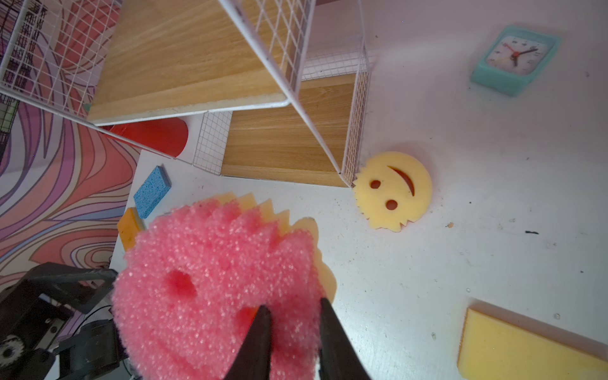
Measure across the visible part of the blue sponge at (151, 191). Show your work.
Actual size: about 12.9 cm
Opposite edges: (137, 211), (165, 173)
Size in pixels = sqrt((165 - 137)^2 + (211 - 173)^2) = 47 px
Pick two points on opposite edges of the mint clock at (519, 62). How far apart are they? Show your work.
Actual size: about 6.3 cm
Opposite edges: (494, 42), (536, 75)
Size in pixels = sqrt((536 - 494)^2 + (75 - 42)^2) = 53 px
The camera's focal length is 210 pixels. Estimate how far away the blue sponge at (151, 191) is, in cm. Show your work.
Depth = focal length * actual size / size in pixels = 210 * 12.9 / 47 = 57.6 cm
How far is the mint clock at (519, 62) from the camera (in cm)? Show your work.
Depth = focal length * actual size / size in pixels = 210 * 6.3 / 53 = 25.0 cm
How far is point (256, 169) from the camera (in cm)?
43.3
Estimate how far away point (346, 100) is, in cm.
37.2
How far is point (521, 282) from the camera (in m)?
0.249
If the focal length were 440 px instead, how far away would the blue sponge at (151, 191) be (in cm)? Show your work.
Depth = focal length * actual size / size in pixels = 440 * 12.9 / 47 = 120.8 cm
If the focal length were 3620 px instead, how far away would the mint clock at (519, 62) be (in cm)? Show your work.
Depth = focal length * actual size / size in pixels = 3620 * 6.3 / 53 = 430.3 cm
